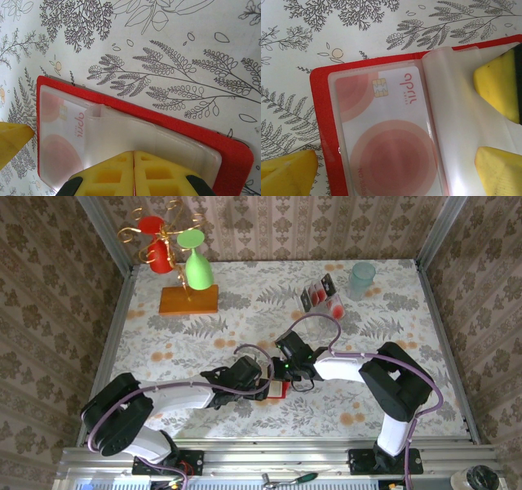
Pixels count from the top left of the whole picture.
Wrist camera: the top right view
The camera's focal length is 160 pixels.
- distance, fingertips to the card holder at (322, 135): 2.0 inches
